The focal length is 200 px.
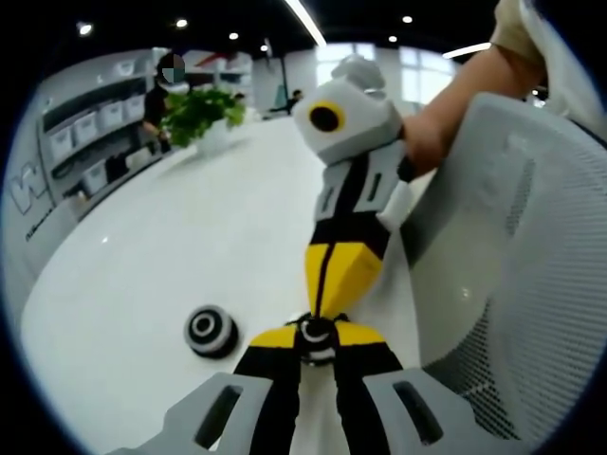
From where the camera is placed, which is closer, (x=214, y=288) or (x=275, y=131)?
(x=214, y=288)

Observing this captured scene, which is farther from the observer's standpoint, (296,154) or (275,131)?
(275,131)

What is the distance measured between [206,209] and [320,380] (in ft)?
1.024

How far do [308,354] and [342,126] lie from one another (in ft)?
0.524

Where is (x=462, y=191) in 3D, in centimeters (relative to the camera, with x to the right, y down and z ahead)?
(15.2, -4.2, 15.9)

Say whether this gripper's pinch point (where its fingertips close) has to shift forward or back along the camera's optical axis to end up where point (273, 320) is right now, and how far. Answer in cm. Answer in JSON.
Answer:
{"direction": "forward", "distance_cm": 3.3}

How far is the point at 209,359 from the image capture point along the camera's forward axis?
0.120 meters

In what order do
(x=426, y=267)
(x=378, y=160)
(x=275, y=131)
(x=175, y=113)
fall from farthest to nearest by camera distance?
1. (x=275, y=131)
2. (x=175, y=113)
3. (x=426, y=267)
4. (x=378, y=160)

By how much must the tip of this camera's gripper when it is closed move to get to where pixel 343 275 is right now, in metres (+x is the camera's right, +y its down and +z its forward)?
(0.014, -0.035, -0.006)

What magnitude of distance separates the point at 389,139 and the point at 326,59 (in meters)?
5.080

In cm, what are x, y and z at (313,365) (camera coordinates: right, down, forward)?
(0.1, 9.1, 11.7)

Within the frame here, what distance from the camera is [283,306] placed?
6.29 inches

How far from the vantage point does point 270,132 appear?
90.3 centimetres

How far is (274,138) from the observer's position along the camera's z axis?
74.1cm

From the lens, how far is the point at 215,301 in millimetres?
165

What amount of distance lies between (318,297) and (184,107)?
2.451ft

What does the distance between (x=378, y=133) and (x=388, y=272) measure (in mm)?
122

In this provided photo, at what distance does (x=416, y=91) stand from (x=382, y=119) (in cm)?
516.4

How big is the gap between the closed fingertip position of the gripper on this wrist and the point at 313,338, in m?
0.011

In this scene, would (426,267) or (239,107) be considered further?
(239,107)

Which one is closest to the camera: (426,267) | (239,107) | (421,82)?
(426,267)

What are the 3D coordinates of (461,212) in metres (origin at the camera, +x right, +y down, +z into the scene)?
(0.149, -0.020, 0.159)

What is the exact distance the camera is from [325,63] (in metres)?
3.421

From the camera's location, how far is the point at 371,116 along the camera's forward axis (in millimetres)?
120

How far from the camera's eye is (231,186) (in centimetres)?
37.8

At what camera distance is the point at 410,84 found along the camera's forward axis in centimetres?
332.1

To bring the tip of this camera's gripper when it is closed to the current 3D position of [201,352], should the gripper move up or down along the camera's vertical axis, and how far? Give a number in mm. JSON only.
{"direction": "down", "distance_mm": 27}
